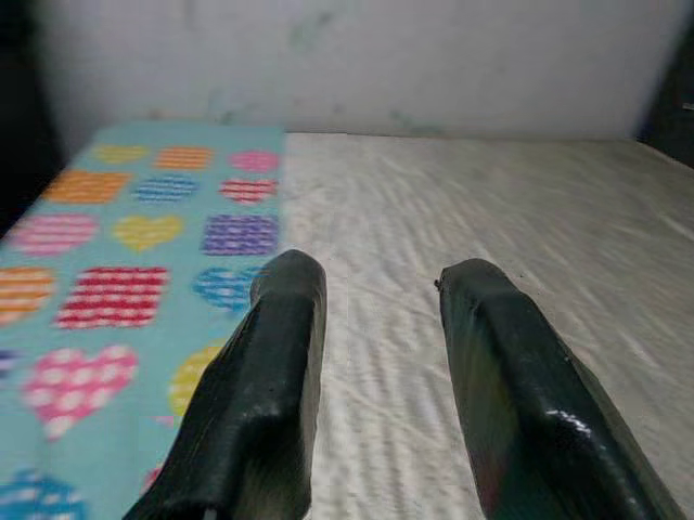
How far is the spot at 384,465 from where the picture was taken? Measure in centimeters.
Somewhere near 48.4 cm.
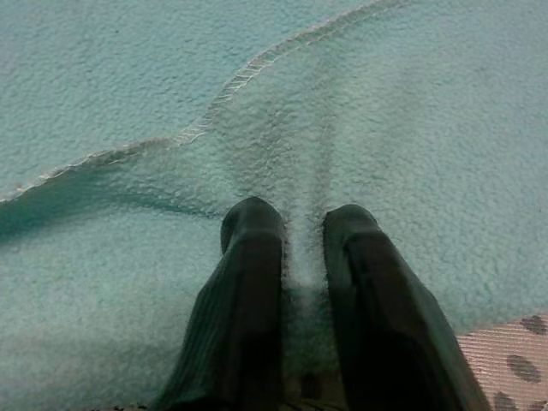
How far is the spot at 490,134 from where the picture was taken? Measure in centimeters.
Somewhere near 11.0 cm.
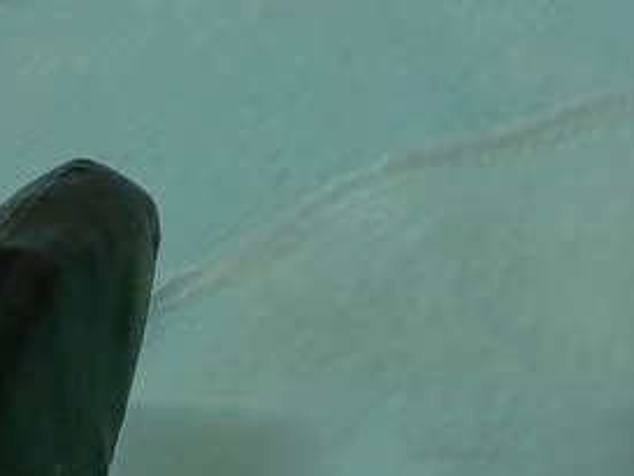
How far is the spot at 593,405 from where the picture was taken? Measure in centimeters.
Somewhere near 13.9 cm.
